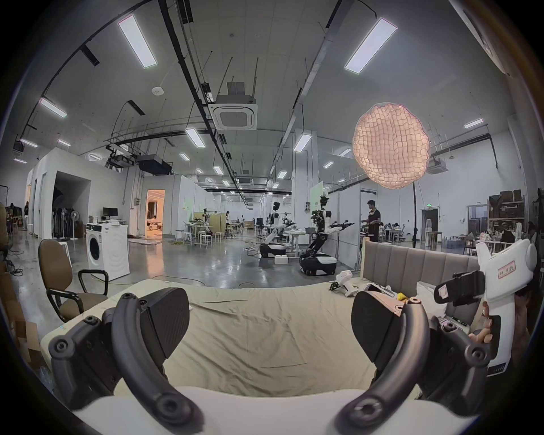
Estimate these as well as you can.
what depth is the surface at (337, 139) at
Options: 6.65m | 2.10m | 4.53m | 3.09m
6.65m
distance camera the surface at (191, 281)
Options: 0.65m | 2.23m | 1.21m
2.23m
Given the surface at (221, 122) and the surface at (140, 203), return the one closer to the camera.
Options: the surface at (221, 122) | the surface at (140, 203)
the surface at (221, 122)
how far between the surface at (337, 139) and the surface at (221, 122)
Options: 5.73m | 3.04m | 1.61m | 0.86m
5.73m
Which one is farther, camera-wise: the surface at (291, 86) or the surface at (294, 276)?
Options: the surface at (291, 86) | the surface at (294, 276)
the surface at (291, 86)
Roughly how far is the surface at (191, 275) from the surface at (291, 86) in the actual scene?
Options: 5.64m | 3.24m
5.64m
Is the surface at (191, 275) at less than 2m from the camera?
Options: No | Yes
No
